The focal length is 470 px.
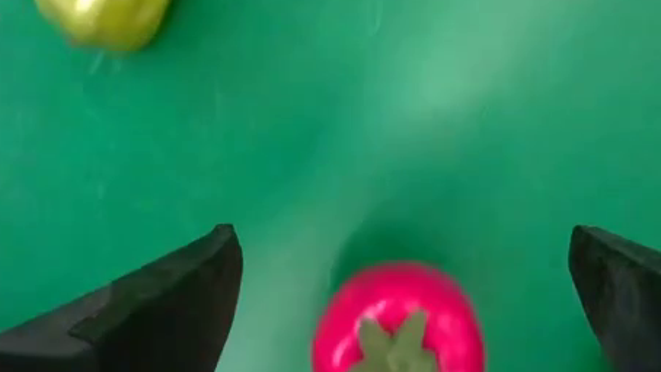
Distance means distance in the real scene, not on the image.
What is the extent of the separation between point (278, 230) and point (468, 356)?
0.315ft

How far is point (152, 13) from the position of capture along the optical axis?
0.624 feet

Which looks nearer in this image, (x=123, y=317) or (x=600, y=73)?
(x=123, y=317)

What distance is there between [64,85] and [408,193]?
158mm

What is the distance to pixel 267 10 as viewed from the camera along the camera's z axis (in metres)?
0.203

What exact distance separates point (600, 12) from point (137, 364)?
0.224 m

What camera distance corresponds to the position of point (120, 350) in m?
0.065

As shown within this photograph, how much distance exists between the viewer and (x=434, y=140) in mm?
211

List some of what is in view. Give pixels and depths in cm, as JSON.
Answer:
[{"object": "green stem cap", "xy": [398, 342], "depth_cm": 16.0}]

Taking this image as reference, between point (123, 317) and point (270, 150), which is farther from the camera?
point (270, 150)

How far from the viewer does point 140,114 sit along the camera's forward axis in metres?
0.209

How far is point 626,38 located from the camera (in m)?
0.202

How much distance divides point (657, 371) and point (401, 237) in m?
0.143

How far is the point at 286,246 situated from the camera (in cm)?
21.7

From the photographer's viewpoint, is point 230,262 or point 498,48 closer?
point 230,262

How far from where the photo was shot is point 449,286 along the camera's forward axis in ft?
0.584

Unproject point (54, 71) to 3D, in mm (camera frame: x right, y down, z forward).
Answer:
(-118, -49, 209)

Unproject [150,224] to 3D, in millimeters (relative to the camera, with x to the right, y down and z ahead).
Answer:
(-80, 17, 217)
